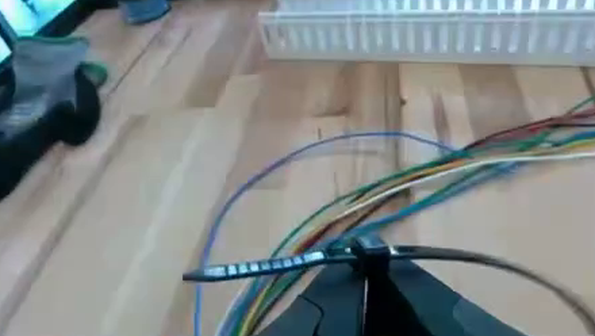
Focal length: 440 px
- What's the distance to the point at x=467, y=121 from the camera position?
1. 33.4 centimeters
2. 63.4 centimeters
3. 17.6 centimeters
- 1
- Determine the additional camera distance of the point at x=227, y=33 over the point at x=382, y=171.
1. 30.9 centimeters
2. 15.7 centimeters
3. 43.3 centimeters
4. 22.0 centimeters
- 4
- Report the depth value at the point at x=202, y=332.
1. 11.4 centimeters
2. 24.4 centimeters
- 2
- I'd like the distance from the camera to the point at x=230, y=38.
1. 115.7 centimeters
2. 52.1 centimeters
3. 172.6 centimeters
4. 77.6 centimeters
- 2
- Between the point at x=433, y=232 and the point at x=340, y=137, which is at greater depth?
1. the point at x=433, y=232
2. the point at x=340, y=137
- 2
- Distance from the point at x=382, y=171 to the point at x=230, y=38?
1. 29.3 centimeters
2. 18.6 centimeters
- 1
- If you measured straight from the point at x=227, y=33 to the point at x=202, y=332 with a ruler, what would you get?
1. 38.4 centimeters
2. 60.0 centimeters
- 1
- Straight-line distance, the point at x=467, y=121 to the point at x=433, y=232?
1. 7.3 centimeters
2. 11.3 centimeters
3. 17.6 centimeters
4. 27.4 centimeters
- 2
